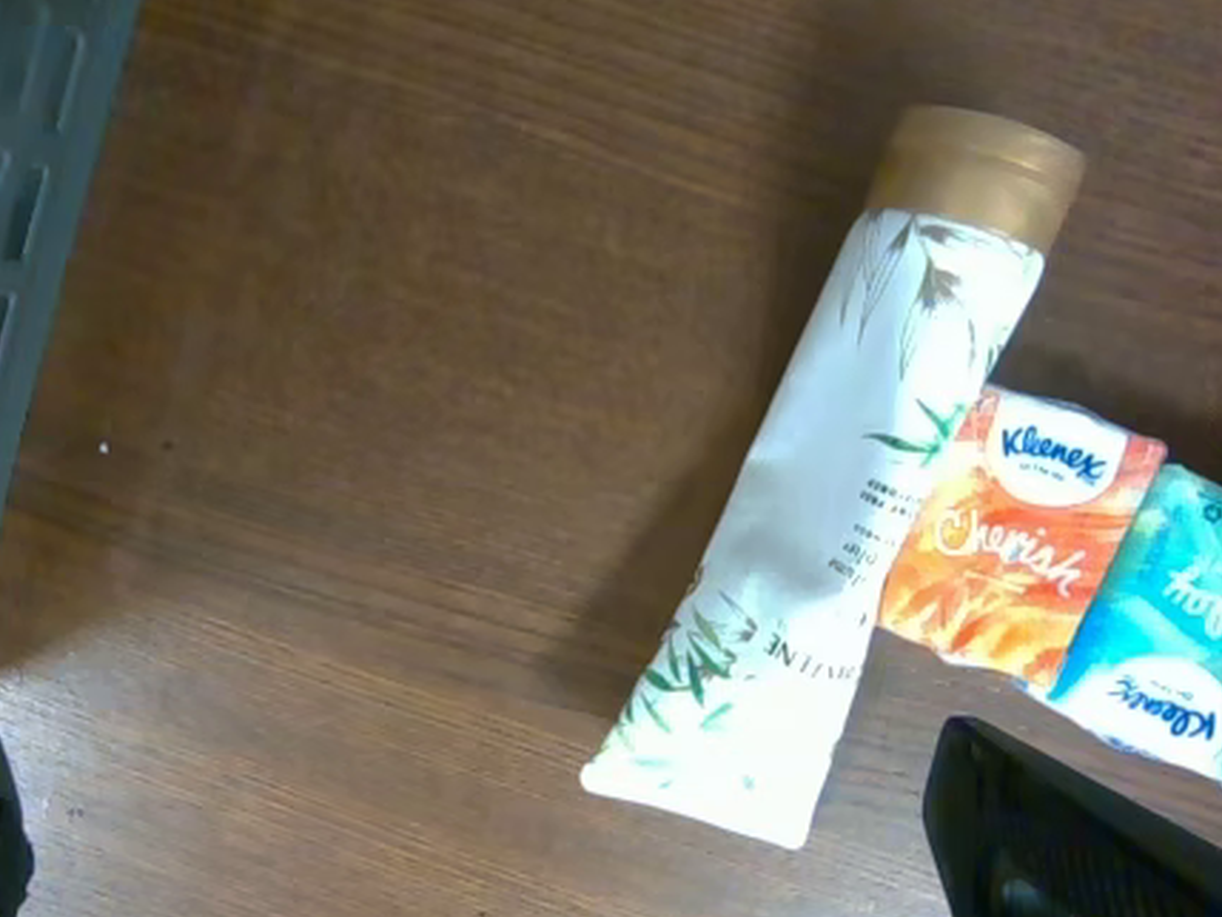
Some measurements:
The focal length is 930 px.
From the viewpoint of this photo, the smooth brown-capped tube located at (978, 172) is 23 centimeters away.
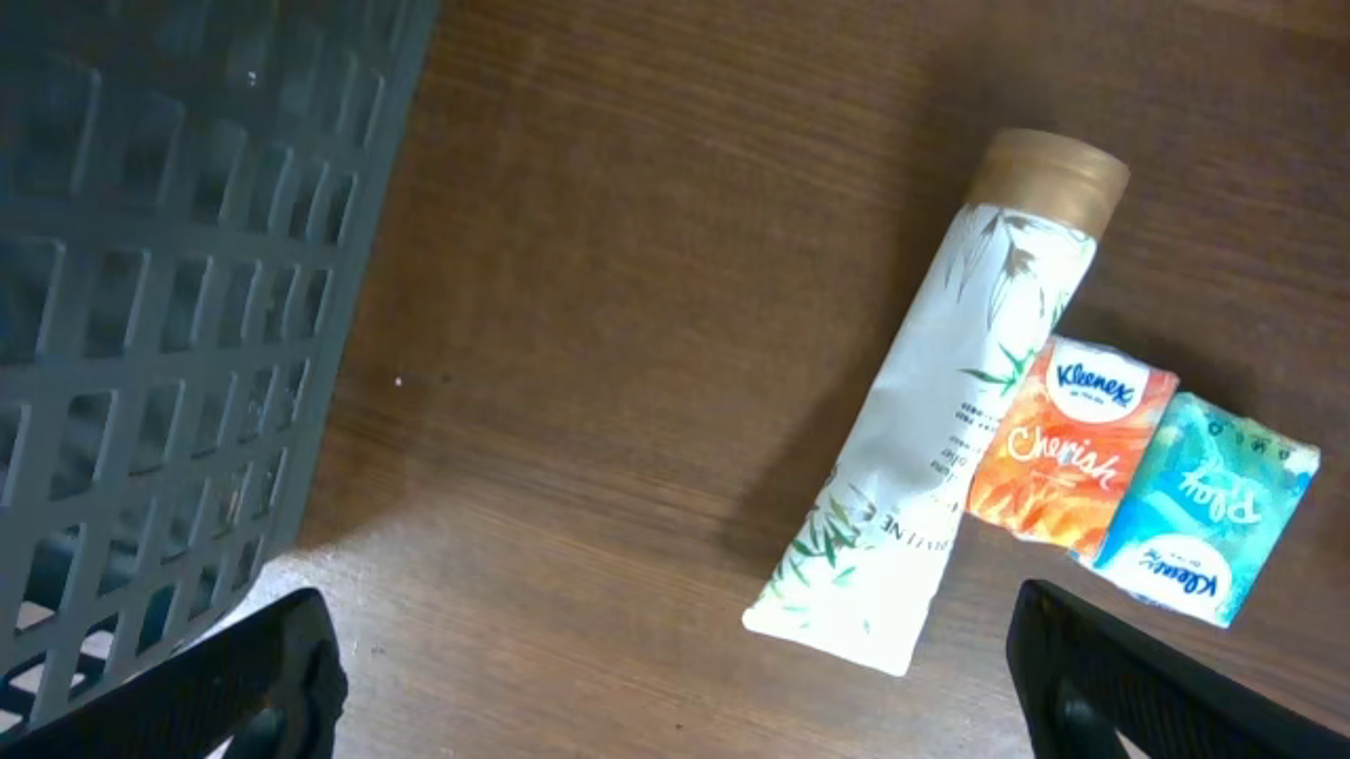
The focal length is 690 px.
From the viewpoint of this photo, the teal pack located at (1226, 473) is 25 centimeters away.
